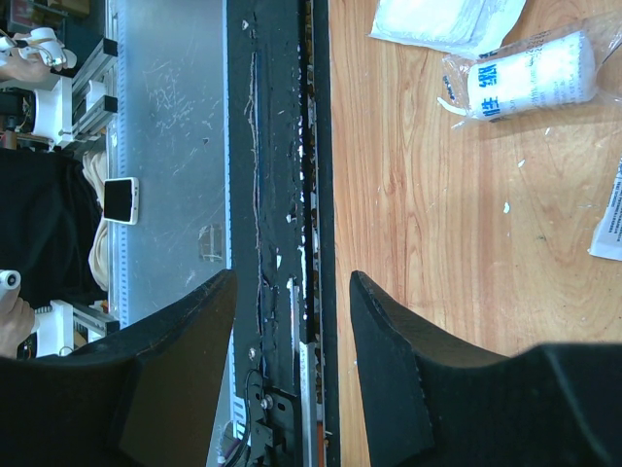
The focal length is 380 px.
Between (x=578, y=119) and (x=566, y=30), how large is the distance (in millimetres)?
44

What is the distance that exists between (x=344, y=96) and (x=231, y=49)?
191 millimetres

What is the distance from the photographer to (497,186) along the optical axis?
0.226 metres

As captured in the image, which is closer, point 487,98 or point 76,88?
point 487,98

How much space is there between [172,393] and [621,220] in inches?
8.28

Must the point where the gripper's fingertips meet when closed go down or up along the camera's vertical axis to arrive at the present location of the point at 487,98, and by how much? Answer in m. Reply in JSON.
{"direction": "up", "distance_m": 0.091}

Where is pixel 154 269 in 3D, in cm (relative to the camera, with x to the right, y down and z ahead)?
(-24.0, 5.9, 58.7)

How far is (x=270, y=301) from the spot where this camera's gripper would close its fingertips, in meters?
0.240

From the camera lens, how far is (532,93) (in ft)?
0.618

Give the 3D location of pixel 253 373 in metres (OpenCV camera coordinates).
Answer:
(-0.058, 0.149, 0.395)

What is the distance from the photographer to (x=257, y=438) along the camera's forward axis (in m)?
0.388

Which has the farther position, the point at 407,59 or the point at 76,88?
the point at 76,88

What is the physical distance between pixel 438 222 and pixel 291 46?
0.229 m

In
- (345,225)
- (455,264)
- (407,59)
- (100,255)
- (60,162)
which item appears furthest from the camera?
(60,162)

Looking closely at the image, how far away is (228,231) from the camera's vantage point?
1.421 ft

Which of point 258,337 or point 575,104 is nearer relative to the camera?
point 575,104

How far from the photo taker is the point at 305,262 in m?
0.348

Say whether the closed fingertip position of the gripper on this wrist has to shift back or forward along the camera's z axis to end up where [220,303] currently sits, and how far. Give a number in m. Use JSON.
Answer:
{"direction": "back", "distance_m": 0.023}

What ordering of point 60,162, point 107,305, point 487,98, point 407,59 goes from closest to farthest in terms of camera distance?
point 487,98 < point 407,59 < point 107,305 < point 60,162

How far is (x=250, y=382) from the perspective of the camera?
399 millimetres

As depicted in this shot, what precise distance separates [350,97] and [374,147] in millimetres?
51

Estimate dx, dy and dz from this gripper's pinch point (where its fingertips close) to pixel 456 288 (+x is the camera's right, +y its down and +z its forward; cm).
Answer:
(10.2, 1.8, 9.5)

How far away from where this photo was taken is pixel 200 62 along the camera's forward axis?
48.3 cm

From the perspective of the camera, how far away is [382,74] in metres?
0.286

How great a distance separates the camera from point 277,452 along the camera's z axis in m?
0.365

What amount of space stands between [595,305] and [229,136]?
1.210 feet

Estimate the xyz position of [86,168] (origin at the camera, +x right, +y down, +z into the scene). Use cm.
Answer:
(-59.0, -16.6, 100.1)
